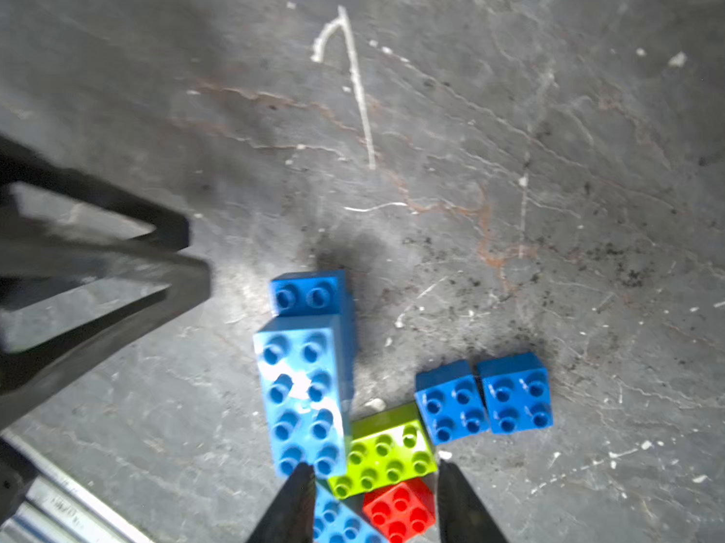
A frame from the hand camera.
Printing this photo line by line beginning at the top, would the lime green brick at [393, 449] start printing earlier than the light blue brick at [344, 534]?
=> yes
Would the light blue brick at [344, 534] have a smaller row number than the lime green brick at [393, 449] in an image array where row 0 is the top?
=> no
